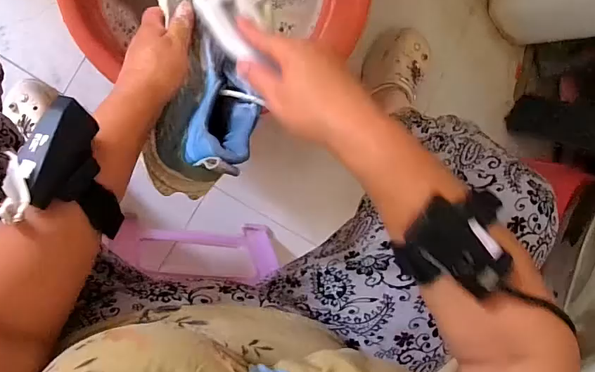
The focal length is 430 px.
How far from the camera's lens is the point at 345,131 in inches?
11.61

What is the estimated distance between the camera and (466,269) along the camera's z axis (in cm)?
23.8

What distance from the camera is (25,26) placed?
59.3cm

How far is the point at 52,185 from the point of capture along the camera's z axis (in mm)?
230

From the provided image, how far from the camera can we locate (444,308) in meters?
0.292

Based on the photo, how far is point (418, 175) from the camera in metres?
0.281

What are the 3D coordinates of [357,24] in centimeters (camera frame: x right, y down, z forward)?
(9.7, -23.4, 60.8)

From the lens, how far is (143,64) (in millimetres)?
322

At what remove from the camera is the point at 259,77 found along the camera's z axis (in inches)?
12.97

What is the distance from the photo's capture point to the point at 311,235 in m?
0.816
